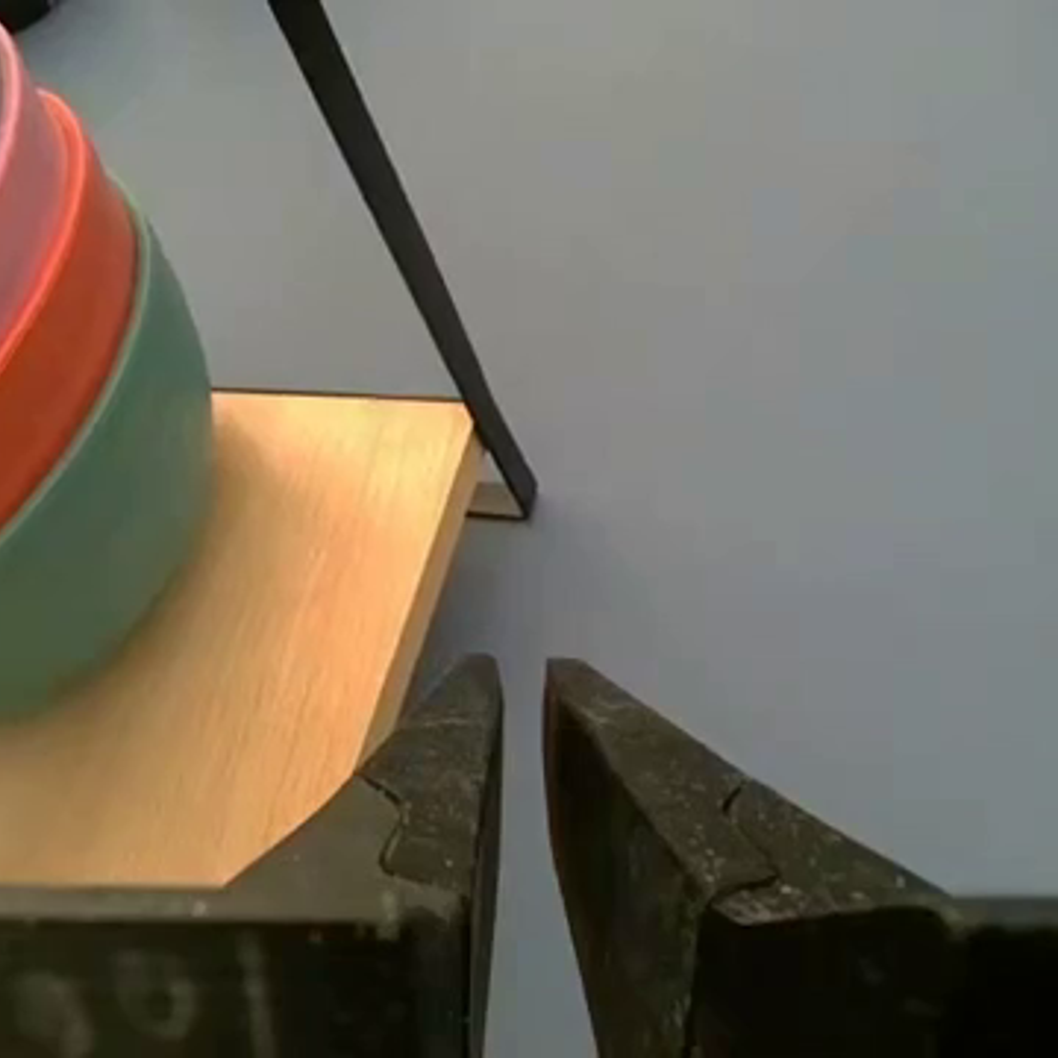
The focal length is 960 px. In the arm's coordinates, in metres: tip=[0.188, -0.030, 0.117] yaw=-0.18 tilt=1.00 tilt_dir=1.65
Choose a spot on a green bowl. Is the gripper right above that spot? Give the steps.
Green bowl: pixel (33, 612)
Going straight down, the gripper lands at: (691, 912)
Offset right in the image ≈ -0.095 m
Offset up in the image ≈ 0.039 m
Image right, in the arm's axes = (cos(yaw), sin(yaw)) = (cos(-0.18), sin(-0.18)) = (0.984, -0.179)
Image up, in the arm's axes = (-sin(yaw), cos(yaw)) = (0.179, 0.984)
Move = offset right × image right + offset up × image up = -0.095 × (0.984, -0.179) + 0.039 × (0.179, 0.984) = (-0.086, 0.055) m
Goal = tip + move = (0.188, -0.030) + (-0.086, 0.055) = (0.102, 0.025) m
Distance to move = √((-0.086)² + 0.055²) = 0.102 m
Lined up (within 0.02 m)? 0.102 ≥ 0.02, so no
